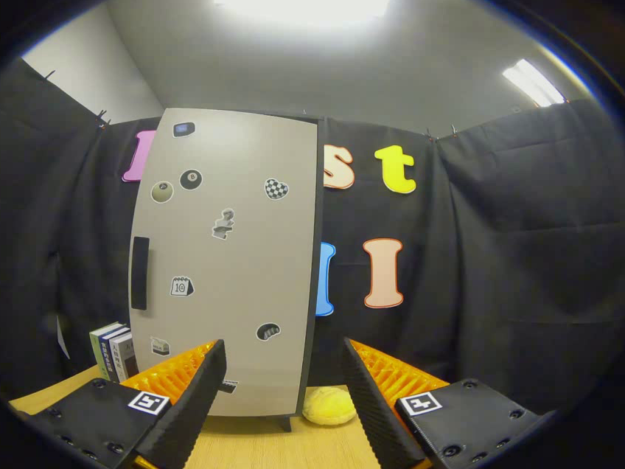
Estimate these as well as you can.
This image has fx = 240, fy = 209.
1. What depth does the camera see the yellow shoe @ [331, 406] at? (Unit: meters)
Roughly 0.506 m
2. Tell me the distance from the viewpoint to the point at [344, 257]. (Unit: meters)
Roughly 0.937 m
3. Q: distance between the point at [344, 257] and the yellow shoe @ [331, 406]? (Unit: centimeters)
Roughly 61.9 cm
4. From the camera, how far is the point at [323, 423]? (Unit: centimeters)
Roughly 46.8 cm
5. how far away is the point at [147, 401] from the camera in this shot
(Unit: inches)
Roughly 2.1 in
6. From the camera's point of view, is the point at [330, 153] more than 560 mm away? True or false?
True
